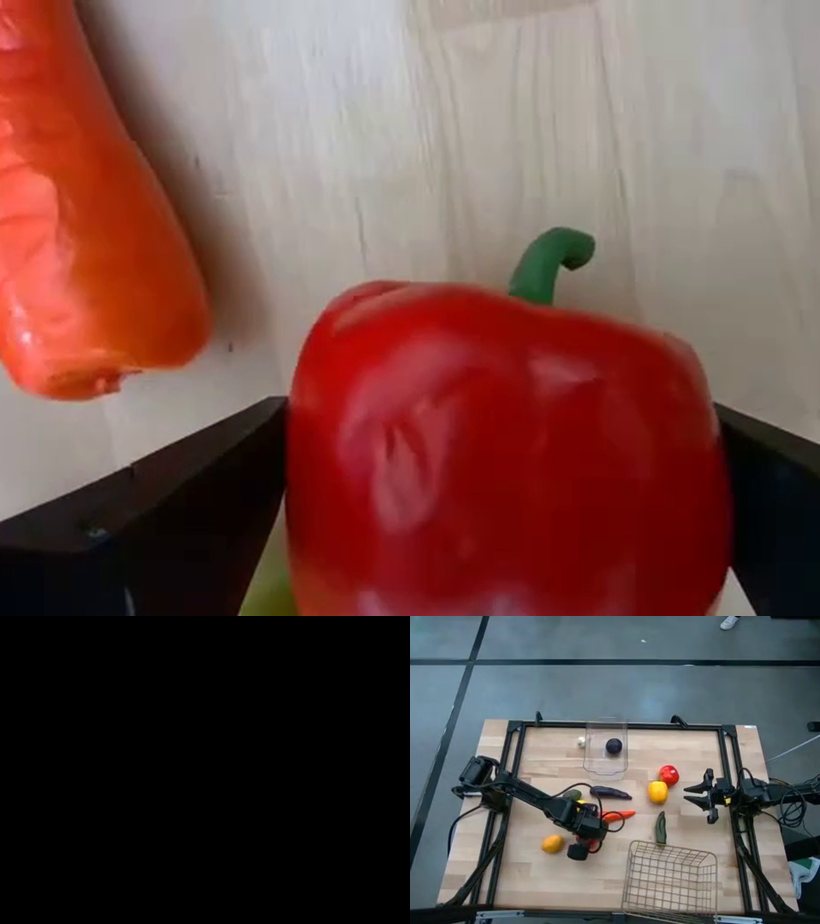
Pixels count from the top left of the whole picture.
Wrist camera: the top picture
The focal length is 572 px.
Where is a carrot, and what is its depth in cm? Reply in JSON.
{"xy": [60, 202], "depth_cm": 10.9}
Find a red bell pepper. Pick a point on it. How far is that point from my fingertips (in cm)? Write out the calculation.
Where the fingertips would meet: at (496, 422), depth ≈ 11.0 cm
Red bell pepper: at (507, 461), depth ≈ 7.2 cm
Forward = object depth - fingertip depth = 7.2 - 11.0 = -3.8 cm
Right of the fingertips ≈ -0.2 cm
Down from the fingertips ≈ -0.1 cm
Total distance = √(forward² + right² + down²) = √((-3.8)² + (-0.2)² + (-0.1)²) = 3.8 cm
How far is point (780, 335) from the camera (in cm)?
14.4
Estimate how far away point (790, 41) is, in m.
0.138
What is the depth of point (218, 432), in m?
0.087
